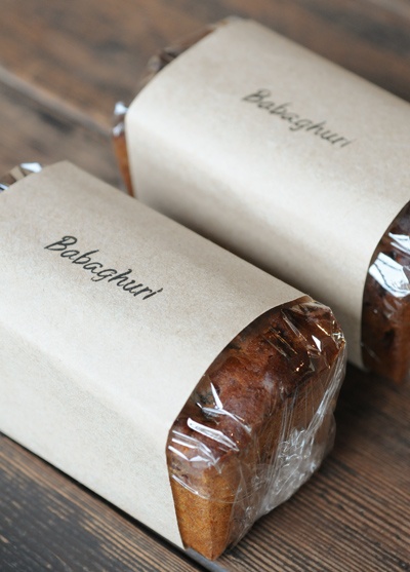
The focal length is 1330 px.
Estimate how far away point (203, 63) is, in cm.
55.5
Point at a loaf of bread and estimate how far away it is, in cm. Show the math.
Pixel: (255, 424)
Edge pixels: (188, 545), (321, 305)
Apparent span = sqrt((321 - 188)**2 + (545 - 305)**2) = 274 px
True span ~ 9.5 cm
Depth = focal length * true span / apparent span = 1330 * 9.5 / 274 = 46.1 cm
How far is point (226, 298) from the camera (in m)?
0.466
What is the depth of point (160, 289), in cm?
47.0
